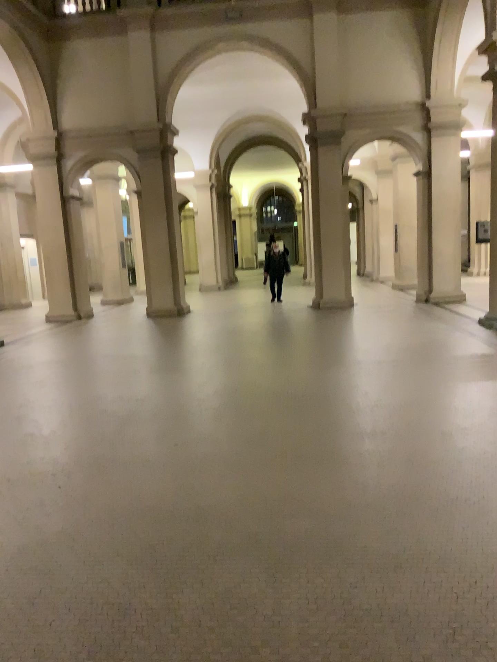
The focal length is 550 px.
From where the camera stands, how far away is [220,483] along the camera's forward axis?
3.77 metres

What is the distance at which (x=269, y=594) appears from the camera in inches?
100

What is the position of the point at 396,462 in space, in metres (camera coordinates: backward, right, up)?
(-3.94, 1.06, -1.00)

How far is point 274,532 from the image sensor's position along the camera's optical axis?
3.09 metres

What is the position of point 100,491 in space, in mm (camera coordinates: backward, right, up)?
(-3758, -999, -1145)

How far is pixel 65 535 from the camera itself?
3.21 m

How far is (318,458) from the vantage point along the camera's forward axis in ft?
13.6

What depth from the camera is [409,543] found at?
9.59ft

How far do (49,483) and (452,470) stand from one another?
9.27 ft

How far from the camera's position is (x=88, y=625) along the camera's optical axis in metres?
2.39

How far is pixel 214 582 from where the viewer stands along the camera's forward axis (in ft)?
8.79

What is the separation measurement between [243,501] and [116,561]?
888 millimetres

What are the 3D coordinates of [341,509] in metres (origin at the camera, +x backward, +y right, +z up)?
(-3.31, 0.57, -1.12)

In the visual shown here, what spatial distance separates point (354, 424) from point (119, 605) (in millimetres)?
2752

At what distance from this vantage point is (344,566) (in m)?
2.75
